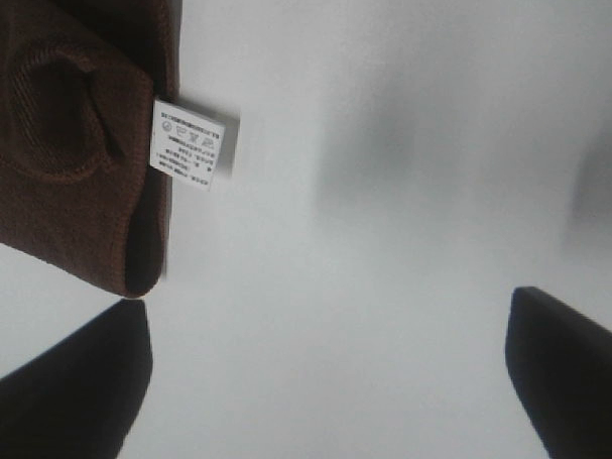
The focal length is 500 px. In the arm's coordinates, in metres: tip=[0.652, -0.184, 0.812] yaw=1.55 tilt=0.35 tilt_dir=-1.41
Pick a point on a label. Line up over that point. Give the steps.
Label: pixel (193, 143)
Where the gripper would land: (375, 229)
Error right in the image ≈ -0.061 m
Error up in the image ≈ 0.026 m
Image right, in the arm's axes = (cos(yaw), sin(yaw)) = (cos(1.55), sin(1.55)) = (0.021, 1.000)
Image up, in the arm's axes = (-sin(yaw), cos(yaw)) = (-1.000, 0.021)
Move = error right · image right + error up · image up = -0.061 · (0.021, 1.000) + 0.026 · (-1.000, 0.021) = (-0.027, -0.060) m
New position = tip + move = (0.652, -0.184) + (-0.027, -0.060) = (0.625, -0.244) m
Distance to move = √((-0.027)² + (-0.060)²) = 0.066 m
Lined up before moving (within 0.02 m)? 0.066 ≥ 0.02, so no
